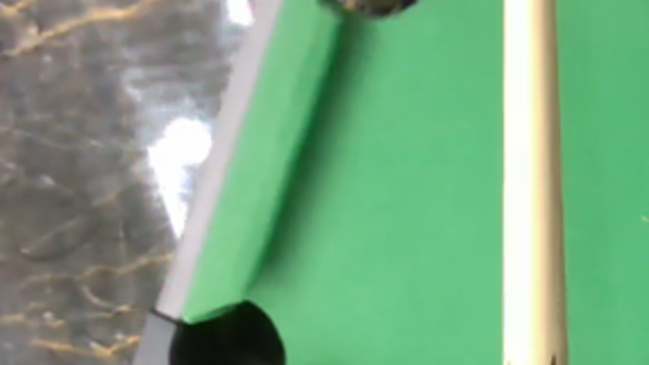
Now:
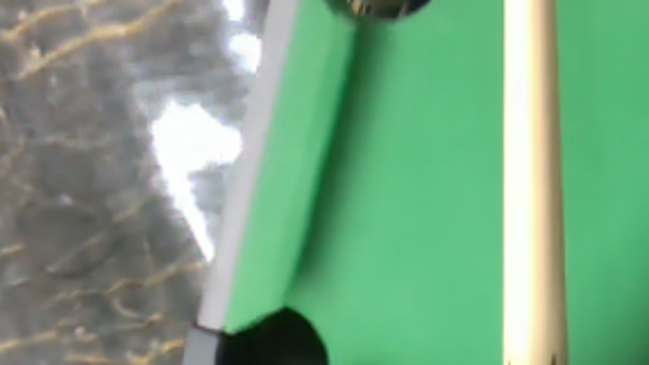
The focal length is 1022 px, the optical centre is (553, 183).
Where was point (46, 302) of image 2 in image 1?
[18, 284]
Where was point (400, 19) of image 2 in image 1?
[389, 17]
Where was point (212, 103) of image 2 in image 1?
[200, 93]
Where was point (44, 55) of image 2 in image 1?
[41, 33]
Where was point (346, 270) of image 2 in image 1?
[311, 269]
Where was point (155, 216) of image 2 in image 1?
[133, 204]
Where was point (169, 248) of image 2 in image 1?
[143, 237]
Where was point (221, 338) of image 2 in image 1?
[178, 328]
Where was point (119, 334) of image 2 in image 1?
[86, 322]
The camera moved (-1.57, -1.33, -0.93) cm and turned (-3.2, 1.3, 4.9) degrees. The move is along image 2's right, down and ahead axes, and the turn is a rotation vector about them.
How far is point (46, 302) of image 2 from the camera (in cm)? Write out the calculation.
In image 1: (18, 284)
Lens distortion: small
With the camera's turn undone = (18, 284) rotated by (3.2, -1.3, -4.9) degrees = (-1, 274)
Shift in x = -1 − 46 = -47 px
Pixels from centre = -1 − 553 = -554 px
Depth = (focal length × move right − pixels from centre × move ahead) / shift = (1022 × (-1.57) − (-554) × (-0.93)) / (-47) = (-1604.54 − 515.22) / (-47) = -2119.76 / (-47) = 45.1 cm
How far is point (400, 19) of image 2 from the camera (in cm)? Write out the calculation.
In image 1: (389, 17)
Lens distortion: small
With the camera's turn undone = (389, 17) rotated by (3.2, -1.3, -4.9) degrees = (347, -27)
Shift in x = 347 − 400 = -53 px
Pixels from centre = 347 − 553 = -206 px
Depth = (focal length × move right − pixels from centre × move ahead) / shift = (1022 × (-1.57) − (-206) × (-0.93)) / (-53) = (-1604.54 − 191.58) / (-53) = -1796.12 / (-53) = 33.9 cm
